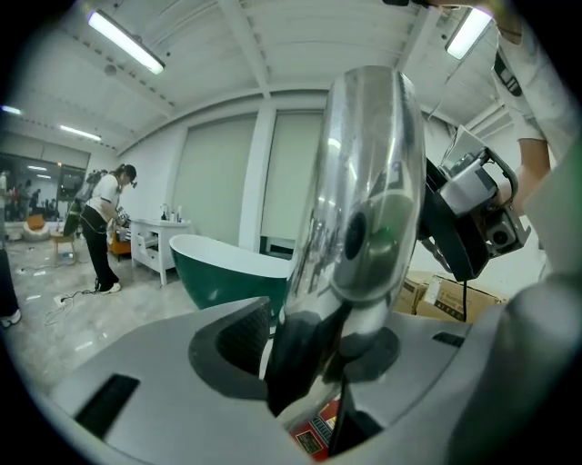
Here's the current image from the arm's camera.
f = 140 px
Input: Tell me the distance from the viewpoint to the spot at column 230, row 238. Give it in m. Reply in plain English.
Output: About 1.78 m.
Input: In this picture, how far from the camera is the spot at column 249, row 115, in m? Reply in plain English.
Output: Depth: 1.74 m.
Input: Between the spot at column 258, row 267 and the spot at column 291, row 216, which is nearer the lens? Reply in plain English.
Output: It looks like the spot at column 258, row 267 is nearer.
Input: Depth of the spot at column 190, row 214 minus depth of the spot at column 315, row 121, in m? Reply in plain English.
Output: 0.28 m.
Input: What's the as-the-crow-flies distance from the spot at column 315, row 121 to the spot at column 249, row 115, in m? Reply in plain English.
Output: Roughly 1.04 m.
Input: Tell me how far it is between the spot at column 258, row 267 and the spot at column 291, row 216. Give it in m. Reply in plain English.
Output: Best guess: 0.71 m.
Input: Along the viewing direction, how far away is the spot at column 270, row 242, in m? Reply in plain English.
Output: It's roughly 2.24 m from the lens.
